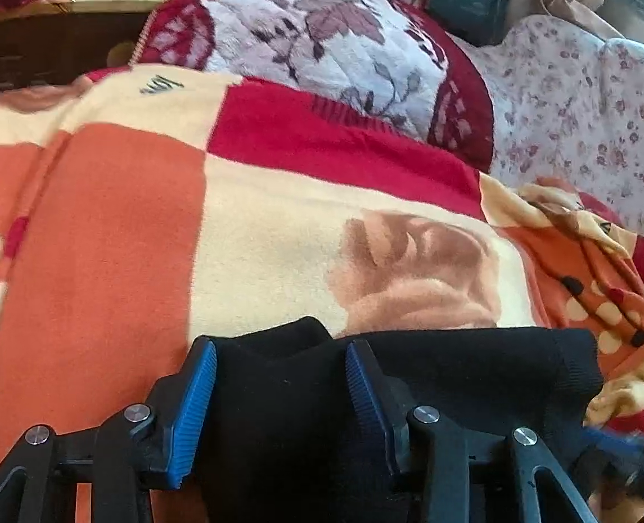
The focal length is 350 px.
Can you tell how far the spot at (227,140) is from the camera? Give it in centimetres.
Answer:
23.1 centimetres.
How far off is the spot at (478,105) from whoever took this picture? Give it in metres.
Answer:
0.455 metres.
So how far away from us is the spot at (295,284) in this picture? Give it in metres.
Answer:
0.190 metres.
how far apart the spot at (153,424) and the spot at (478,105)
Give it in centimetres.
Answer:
55.3 centimetres.
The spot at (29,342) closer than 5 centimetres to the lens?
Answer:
No.
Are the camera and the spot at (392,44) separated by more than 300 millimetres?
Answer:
Yes.
